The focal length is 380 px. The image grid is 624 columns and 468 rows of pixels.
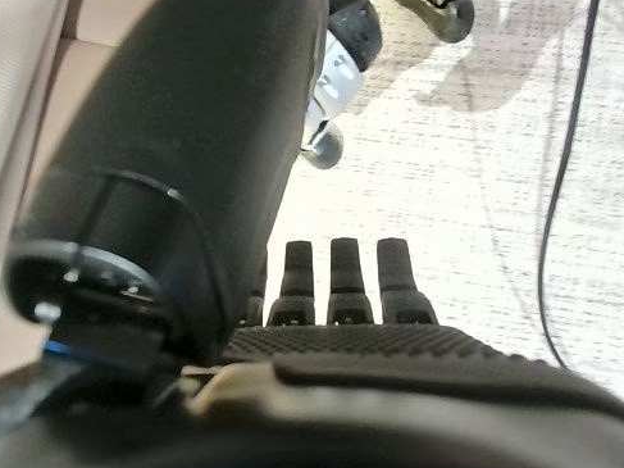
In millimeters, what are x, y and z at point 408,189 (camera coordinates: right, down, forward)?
(147, -69, 606)

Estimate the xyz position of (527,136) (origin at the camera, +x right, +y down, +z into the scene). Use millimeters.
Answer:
(314, -143, 592)

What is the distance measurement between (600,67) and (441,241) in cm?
33.3

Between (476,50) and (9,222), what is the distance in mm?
665

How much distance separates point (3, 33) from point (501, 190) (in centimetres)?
63.7

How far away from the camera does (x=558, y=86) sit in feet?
1.93

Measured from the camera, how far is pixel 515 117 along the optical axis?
0.59 m

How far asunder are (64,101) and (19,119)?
6.0 cm

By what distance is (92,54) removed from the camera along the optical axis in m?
0.45

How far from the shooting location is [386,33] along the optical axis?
1.996 feet

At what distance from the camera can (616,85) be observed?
22.87 inches

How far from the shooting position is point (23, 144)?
40.5 centimetres

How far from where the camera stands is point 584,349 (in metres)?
0.59

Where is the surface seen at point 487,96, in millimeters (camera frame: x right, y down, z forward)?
(260, -205, 597)

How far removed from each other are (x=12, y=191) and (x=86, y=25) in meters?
0.21

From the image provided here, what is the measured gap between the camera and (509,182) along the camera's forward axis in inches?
23.39

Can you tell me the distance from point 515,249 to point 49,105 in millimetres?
645

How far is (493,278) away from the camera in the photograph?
59.6cm
